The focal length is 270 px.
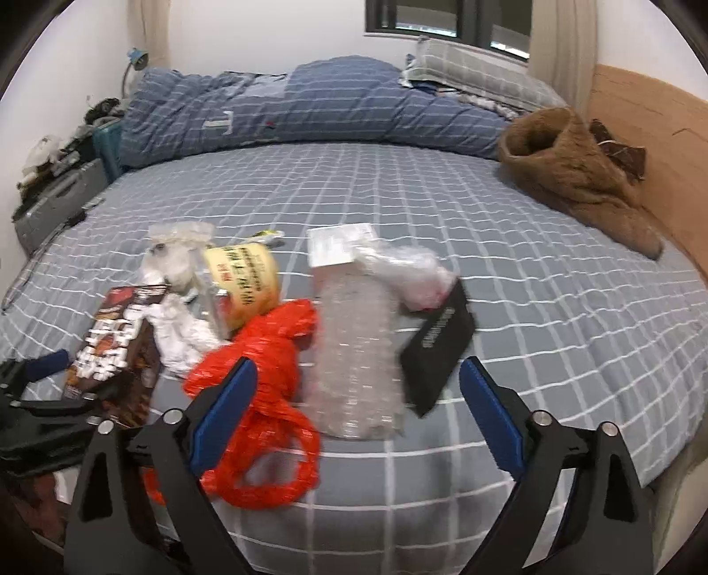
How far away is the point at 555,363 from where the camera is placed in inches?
8.27

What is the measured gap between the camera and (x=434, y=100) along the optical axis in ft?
2.275

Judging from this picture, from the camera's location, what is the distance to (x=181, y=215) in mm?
417

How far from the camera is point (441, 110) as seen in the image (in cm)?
68.8

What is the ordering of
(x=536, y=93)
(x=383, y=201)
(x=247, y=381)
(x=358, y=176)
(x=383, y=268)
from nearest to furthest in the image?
1. (x=247, y=381)
2. (x=383, y=268)
3. (x=383, y=201)
4. (x=358, y=176)
5. (x=536, y=93)

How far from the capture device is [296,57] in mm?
834

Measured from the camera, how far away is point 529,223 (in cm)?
41.4

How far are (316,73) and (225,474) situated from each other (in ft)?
3.270

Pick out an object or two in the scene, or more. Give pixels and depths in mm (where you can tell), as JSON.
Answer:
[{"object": "wooden wall panel", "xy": [654, 132]}, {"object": "orange bag", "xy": [265, 389], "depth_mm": 148}, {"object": "brown fleece garment", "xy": [580, 173], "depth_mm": 403}, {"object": "small white box", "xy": [336, 243], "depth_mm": 273}, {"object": "black card", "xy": [437, 349], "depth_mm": 195}, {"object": "cookie box", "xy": [115, 349]}]

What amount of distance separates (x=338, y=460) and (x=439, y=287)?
162 mm

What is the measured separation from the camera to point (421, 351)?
0.594ft

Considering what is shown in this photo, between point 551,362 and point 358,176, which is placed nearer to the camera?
point 551,362

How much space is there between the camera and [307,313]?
225 mm

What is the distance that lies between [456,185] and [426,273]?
15.90 inches

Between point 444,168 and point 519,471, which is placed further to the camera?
point 444,168

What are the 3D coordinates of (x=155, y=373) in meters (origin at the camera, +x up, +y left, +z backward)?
(-0.074, 0.179, -0.179)

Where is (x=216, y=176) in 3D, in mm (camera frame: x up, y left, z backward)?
(285, 368, -586)

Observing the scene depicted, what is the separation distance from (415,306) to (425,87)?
0.836 meters
